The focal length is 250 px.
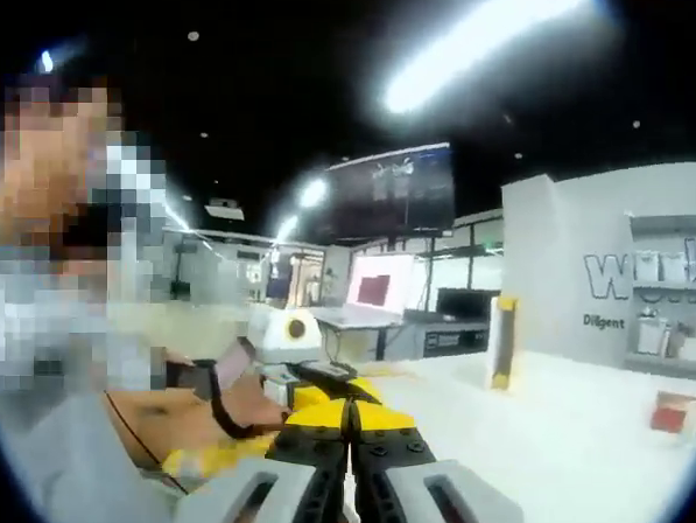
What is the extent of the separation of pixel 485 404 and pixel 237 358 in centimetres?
75.9

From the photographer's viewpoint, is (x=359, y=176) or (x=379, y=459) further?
(x=359, y=176)

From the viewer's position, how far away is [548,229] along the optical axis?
206.7 cm

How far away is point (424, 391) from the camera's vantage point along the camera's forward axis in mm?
492

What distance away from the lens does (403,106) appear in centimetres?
171.1

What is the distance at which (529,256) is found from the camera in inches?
89.22

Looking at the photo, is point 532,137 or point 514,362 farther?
point 532,137

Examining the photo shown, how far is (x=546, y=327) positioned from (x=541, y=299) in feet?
1.027

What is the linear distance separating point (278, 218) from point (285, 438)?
521.1 centimetres

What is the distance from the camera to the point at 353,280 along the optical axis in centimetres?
105.0

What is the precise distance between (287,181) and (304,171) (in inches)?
17.59

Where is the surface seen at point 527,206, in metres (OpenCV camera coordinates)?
(2.143, -0.725, 2.341)

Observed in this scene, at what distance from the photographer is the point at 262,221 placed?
16.106 feet

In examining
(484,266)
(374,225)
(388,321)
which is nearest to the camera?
(388,321)

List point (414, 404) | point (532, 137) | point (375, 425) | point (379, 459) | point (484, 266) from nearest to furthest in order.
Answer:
point (379, 459) → point (375, 425) → point (414, 404) → point (532, 137) → point (484, 266)

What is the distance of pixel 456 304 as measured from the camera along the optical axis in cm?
346.4

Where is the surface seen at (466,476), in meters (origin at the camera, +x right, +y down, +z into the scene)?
(0.031, 0.055, 0.039)

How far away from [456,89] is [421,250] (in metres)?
3.758

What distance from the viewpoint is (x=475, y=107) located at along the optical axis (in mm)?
1767

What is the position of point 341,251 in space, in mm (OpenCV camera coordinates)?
(-146, -206, 5168)

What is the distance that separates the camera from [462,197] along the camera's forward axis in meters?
3.504

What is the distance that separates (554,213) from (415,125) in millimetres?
1814

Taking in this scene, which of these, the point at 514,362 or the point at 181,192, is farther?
the point at 181,192
